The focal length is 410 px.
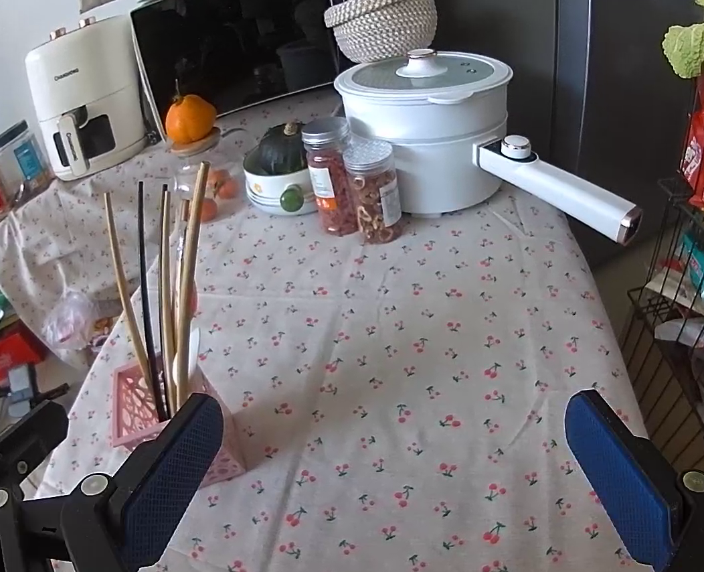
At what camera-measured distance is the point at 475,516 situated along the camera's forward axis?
0.259m

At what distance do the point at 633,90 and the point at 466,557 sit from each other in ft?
2.375

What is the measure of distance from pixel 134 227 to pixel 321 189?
0.472 meters

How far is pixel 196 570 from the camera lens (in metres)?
0.255

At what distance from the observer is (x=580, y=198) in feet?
1.176

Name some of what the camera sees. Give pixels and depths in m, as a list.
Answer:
- cherry-print tablecloth [393, 343]: 0.402 m
- electric pot [427, 135]: 0.446 m
- grey fridge [628, 8]: 0.424 m

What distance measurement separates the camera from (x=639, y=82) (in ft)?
1.710

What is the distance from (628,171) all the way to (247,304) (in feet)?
2.338

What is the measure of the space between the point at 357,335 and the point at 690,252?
0.384m

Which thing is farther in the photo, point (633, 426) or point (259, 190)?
point (259, 190)

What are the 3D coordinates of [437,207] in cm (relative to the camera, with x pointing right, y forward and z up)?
(11.0, 51.9, 10.1)

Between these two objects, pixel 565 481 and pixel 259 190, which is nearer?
pixel 565 481

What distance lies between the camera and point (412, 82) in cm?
45.6

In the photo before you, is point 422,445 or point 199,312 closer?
point 422,445

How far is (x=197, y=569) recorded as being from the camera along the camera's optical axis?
0.839 feet

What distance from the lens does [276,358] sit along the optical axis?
0.413 meters

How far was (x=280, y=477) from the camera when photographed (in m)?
0.314

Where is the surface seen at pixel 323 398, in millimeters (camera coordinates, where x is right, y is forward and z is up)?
(-27, 367, -103)
